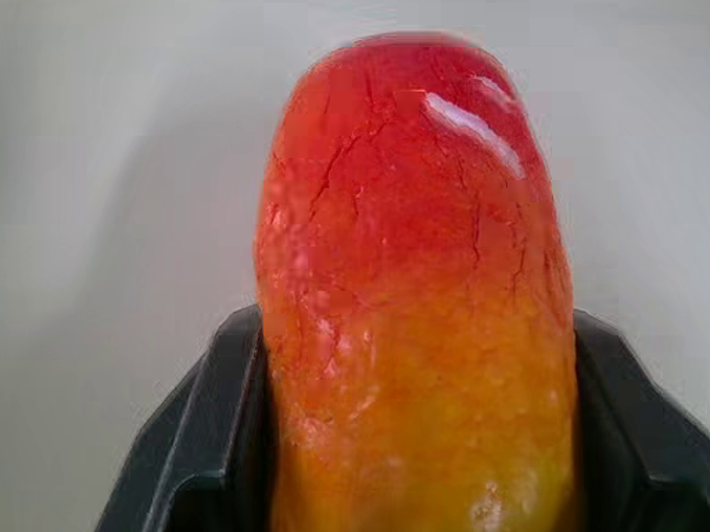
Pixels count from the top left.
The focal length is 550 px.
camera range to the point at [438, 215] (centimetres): 7
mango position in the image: [415, 305]
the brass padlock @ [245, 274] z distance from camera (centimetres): not in the image
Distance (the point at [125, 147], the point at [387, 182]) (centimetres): 8
